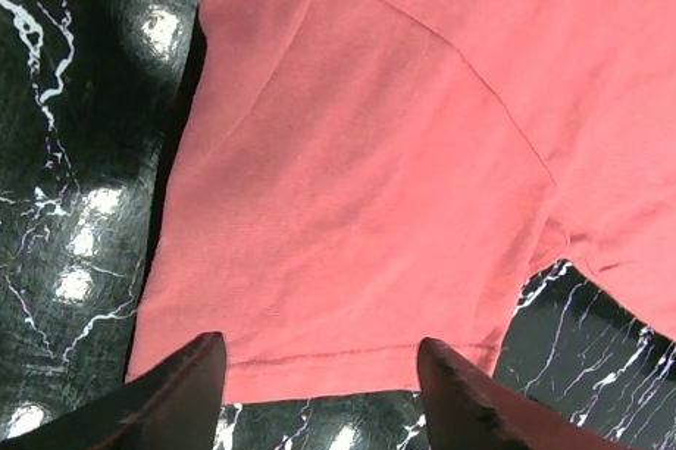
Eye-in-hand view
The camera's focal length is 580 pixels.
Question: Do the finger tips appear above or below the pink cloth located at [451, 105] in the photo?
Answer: Below.

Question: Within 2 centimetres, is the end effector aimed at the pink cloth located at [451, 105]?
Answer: no

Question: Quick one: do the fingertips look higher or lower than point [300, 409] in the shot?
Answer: Higher.

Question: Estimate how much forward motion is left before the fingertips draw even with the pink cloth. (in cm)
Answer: Roughly 11.6 centimetres.

